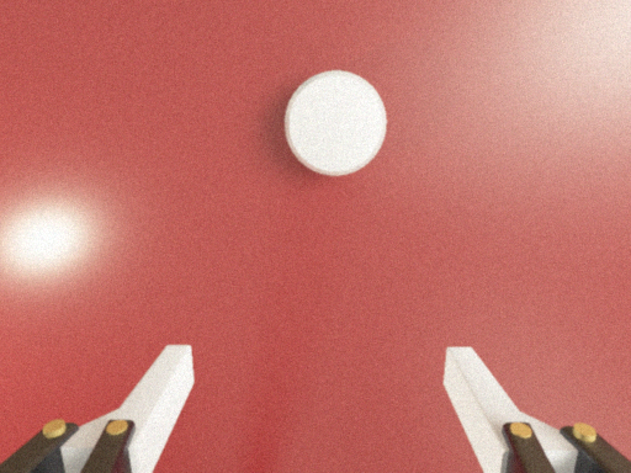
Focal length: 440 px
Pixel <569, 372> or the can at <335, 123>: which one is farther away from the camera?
Pixel <569, 372>.

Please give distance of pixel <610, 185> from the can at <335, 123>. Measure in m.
0.264 meters.

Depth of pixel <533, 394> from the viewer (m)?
0.464 meters.

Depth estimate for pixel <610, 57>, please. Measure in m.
0.374 meters.

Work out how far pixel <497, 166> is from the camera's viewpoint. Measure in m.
0.401 meters.

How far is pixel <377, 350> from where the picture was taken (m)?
0.455 meters.

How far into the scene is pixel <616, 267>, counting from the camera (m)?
0.424 meters.

